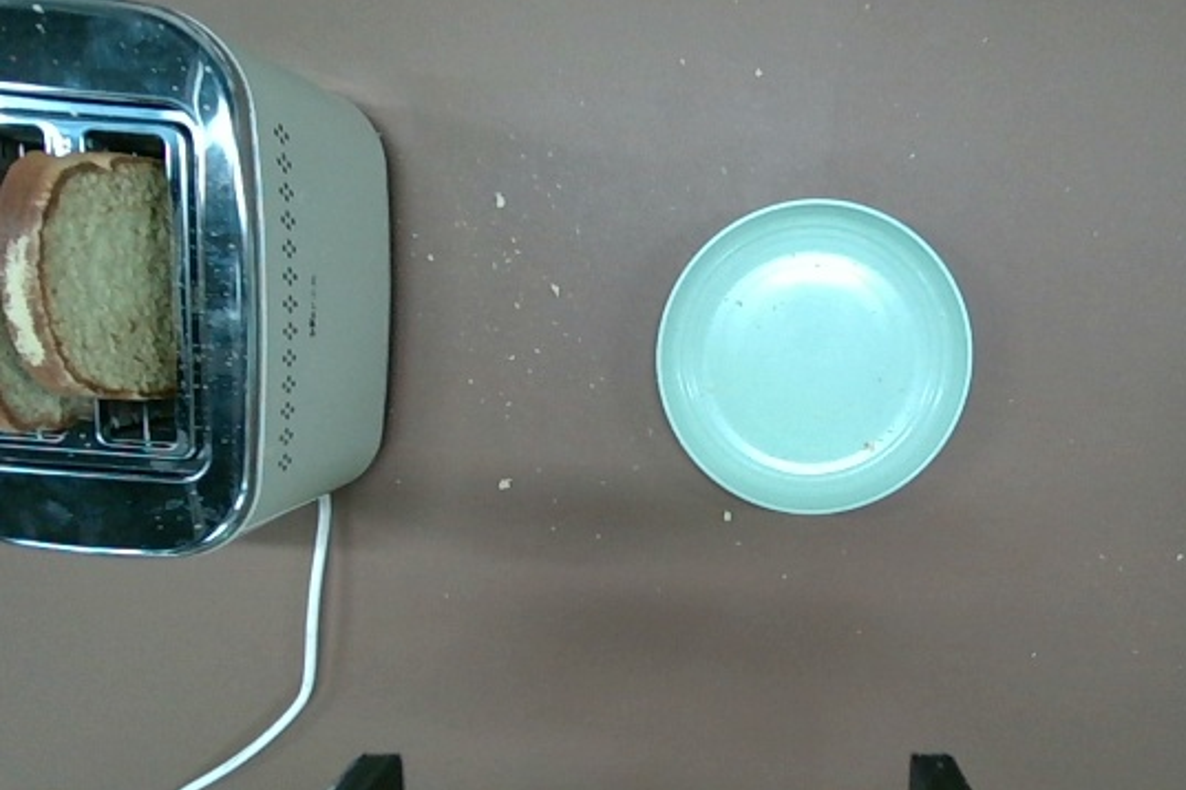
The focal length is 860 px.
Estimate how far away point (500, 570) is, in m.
0.590
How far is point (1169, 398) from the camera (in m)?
0.566
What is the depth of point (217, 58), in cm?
36.7
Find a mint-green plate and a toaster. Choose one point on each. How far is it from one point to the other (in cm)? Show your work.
Mint-green plate: at (818, 329), depth ≈ 55.6 cm
Toaster: at (277, 168), depth ≈ 39.7 cm
Gap across the image ≈ 27.7 cm
Depth gap = 55.6 - 39.7 = 15.9 cm
Total distance = √(gap across the image² + depth gap²) = √(27.7² + 15.9²) = 31.9 cm
